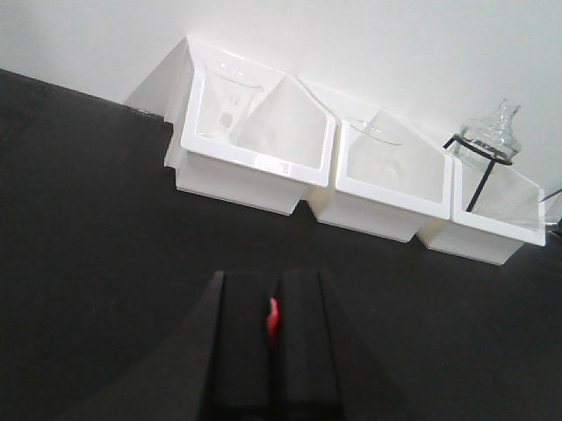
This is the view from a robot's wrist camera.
point x=39, y=115 depth value	45.5cm
camera depth of point x=120, y=62	55.3cm
point x=109, y=282 distance from viewpoint	28.8cm
how much farther point x=112, y=267 is than point x=295, y=306	20.1cm
